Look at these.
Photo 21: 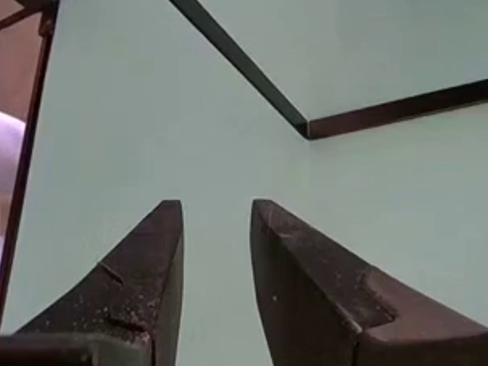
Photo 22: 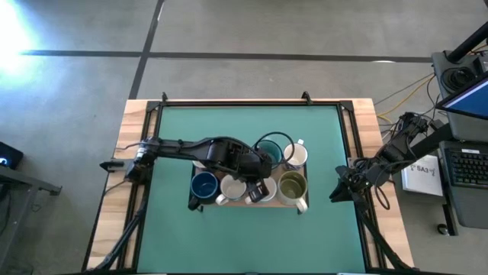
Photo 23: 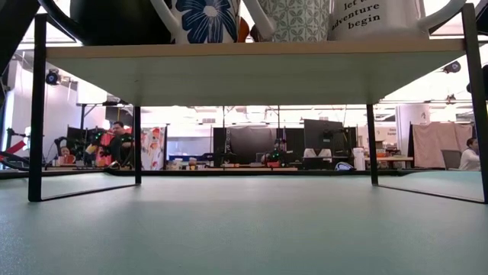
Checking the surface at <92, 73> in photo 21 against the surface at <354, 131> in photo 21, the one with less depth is the surface at <354, 131> in photo 21.
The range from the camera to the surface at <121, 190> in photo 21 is 33 cm.
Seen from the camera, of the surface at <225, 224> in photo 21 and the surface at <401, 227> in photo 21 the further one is the surface at <225, 224> in photo 21.
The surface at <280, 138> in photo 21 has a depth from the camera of 28 cm.
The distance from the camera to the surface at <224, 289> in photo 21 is 27 cm.
